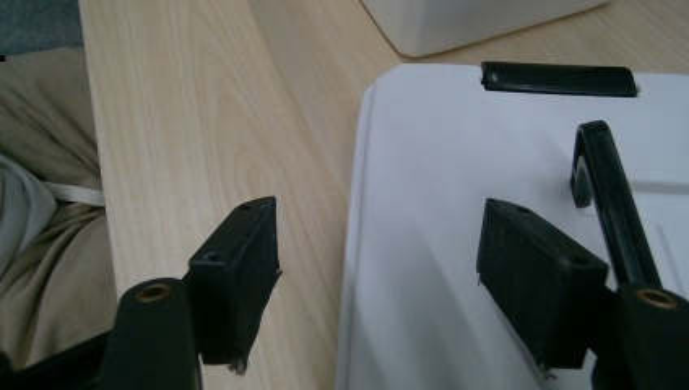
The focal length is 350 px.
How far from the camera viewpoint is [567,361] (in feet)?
0.23

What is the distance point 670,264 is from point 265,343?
0.513ft

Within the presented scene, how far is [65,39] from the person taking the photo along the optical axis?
109.1 cm

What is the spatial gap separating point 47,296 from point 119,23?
187 mm

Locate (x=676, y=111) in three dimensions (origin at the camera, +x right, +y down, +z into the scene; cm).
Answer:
(14.6, -3.7, 15.3)

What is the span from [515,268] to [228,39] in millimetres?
210

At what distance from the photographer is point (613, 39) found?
0.703 ft

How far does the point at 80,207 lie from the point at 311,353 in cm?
24.9

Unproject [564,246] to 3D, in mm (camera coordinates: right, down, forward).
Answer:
(46, 10, 72)

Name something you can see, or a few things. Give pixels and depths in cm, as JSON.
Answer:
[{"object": "white lid", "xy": [454, 202], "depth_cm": 13.7}]

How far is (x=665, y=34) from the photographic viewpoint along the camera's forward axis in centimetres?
21.6

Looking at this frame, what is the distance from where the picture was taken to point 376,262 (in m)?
0.13

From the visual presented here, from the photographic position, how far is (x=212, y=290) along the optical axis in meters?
0.07

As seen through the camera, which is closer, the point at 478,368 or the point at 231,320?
the point at 231,320

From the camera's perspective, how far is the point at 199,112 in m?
0.19

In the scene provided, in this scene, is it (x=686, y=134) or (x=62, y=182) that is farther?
(x=62, y=182)

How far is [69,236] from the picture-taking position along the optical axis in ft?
0.88

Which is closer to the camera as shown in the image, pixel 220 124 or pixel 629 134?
pixel 629 134
